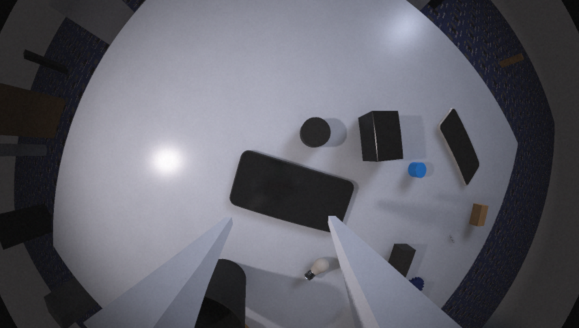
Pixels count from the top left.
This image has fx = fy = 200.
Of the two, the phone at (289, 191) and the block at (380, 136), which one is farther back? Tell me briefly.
The phone is the more distant one.
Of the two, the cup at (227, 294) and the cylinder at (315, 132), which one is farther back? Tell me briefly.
The cylinder is the more distant one.
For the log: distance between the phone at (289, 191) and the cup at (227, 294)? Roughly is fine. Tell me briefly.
My estimate is 15 cm.
